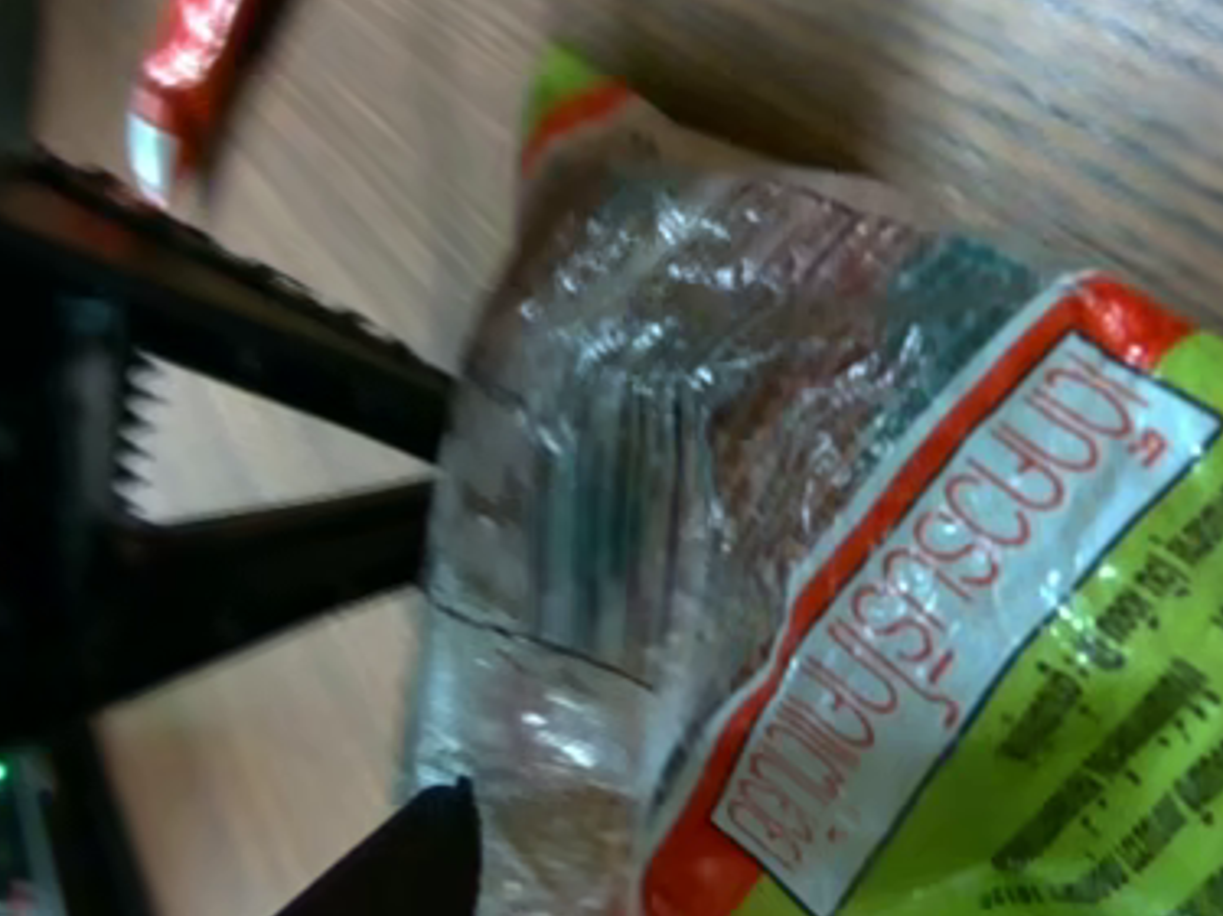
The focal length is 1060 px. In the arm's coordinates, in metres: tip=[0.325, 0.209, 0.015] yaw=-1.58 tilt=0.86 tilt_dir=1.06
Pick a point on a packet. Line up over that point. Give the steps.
Packet: at (1025, 695)
Where the gripper would land: (718, 838)
Gap right in the picture ≈ 0.026 m
Gap up in the picture ≈ 0.017 m
Picture right, in the arm's axes = (cos(yaw), sin(yaw)) = (cos(-1.58), sin(-1.58)) = (-0.009, -1.000)
Picture up, in the arm's axes = (-sin(yaw), cos(yaw)) = (1.000, -0.009)
Move = gap right × picture right + gap up × picture up = 0.026 × (-0.009, -1.000) + 0.017 × (1.000, -0.009) = (0.017, -0.026) m
Goal = tip + move = (0.325, 0.209) + (0.017, -0.026) = (0.342, 0.183) m
Length of the move = √(0.017² + (-0.026)²) = 0.031 m
Lined up before the move (within 0.02 m)? 0.031 ≥ 0.02, so no
